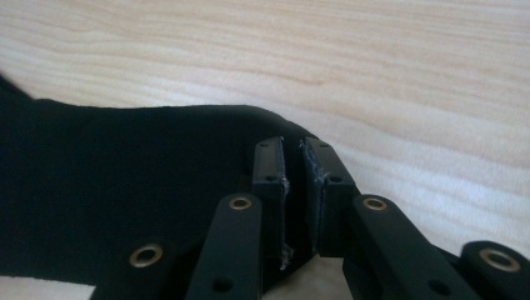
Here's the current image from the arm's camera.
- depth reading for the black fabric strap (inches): 5
